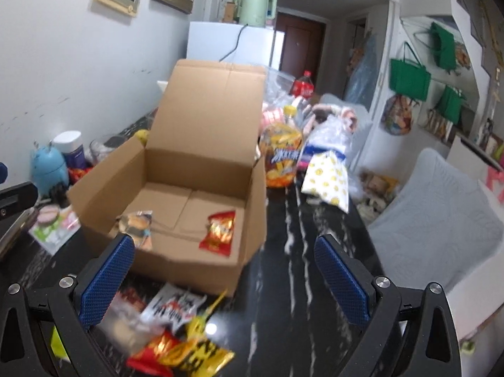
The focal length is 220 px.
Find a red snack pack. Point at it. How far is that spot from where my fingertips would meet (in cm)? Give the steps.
Where the fingertips would meet: pixel (226, 231), depth ~ 12.9 cm
Red snack pack: pixel (218, 230), depth ~ 35.7 cm
Ahead = object depth - fingertip depth = 35.7 - 12.9 = 22.8 cm
Right of the fingertips ~ -1.1 cm
Down from the fingertips ~ 6.3 cm
Distance = sqrt(ahead**2 + right**2 + down**2) = sqrt(22.8**2 + (-1.1)**2 + 6.3**2) = 23.7 cm
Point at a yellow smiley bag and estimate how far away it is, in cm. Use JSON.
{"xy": [326, 177], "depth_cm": 50.9}
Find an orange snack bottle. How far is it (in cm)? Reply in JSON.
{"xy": [280, 156], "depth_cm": 48.0}
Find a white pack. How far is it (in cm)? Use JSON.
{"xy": [176, 306], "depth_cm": 23.2}
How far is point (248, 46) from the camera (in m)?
1.001
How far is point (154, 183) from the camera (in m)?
0.482
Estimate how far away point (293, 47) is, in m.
3.319
